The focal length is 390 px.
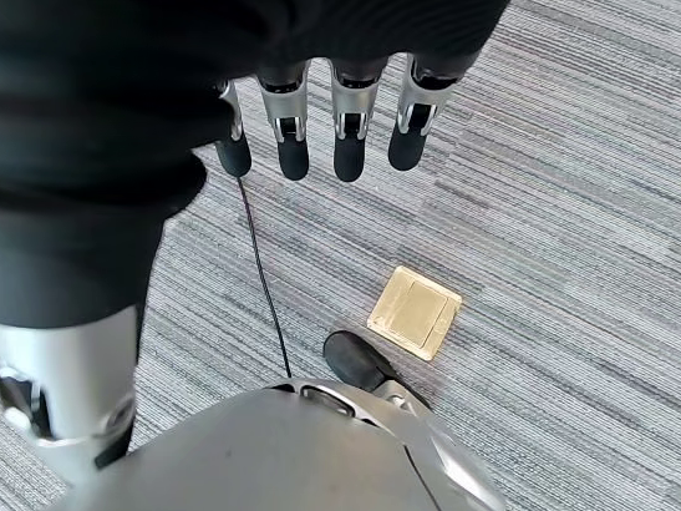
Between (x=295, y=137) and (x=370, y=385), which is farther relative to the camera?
(x=370, y=385)

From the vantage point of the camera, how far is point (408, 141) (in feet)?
0.58

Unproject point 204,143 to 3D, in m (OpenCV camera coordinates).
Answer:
(-0.023, -0.019, 0.067)

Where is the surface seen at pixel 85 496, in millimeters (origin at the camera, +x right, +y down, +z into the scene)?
(-51, 48, 75)

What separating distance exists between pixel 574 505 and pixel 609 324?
24.2cm

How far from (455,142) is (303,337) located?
0.37 meters

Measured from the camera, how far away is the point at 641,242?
580 millimetres

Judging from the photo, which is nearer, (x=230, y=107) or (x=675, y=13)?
(x=230, y=107)

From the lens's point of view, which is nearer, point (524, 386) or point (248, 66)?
point (248, 66)

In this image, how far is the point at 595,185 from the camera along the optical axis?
597mm

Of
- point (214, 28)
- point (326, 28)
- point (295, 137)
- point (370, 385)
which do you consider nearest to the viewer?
point (214, 28)

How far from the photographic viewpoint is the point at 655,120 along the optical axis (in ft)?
2.02

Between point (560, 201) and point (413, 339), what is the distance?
0.29 m

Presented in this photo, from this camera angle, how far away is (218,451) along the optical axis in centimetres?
10.2

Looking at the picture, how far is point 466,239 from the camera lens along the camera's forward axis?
1.935ft

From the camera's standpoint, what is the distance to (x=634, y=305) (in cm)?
56.4

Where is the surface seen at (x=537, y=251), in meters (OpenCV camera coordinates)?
(0.280, -0.006, 0.582)

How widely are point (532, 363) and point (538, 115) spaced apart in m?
0.37

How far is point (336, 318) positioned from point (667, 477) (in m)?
0.48

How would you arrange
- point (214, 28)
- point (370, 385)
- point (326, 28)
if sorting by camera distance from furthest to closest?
point (370, 385), point (326, 28), point (214, 28)

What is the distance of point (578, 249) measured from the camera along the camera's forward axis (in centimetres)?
58.0

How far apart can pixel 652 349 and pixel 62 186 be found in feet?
2.28

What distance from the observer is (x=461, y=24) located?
88 millimetres
